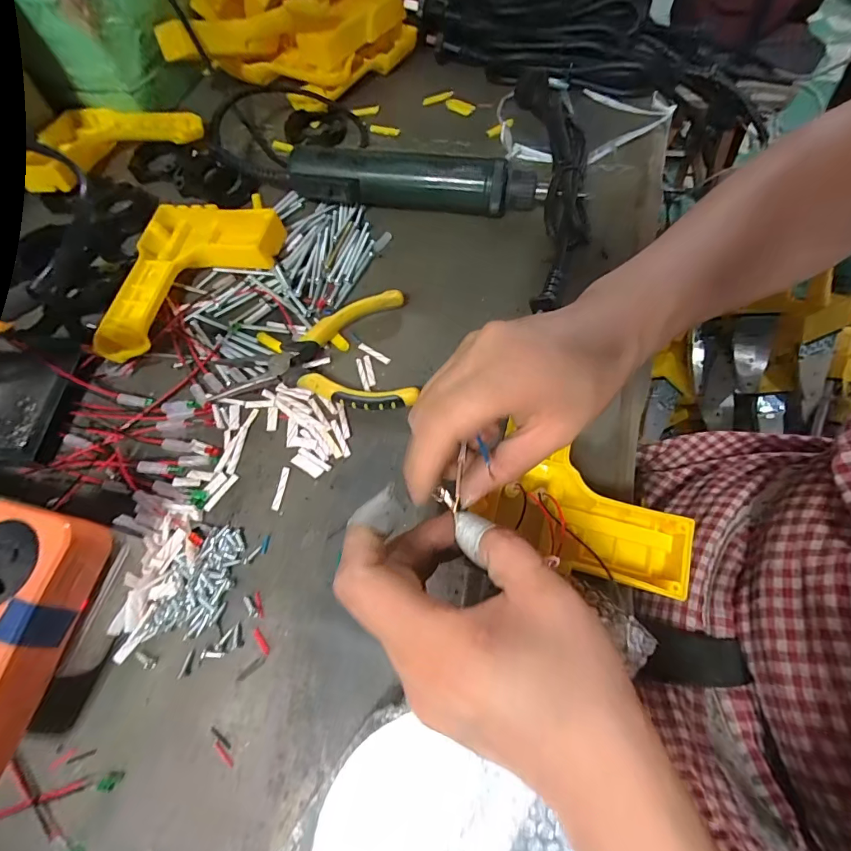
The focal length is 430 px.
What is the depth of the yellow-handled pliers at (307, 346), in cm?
31.3
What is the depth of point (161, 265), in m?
0.332
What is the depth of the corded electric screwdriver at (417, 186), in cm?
36.9
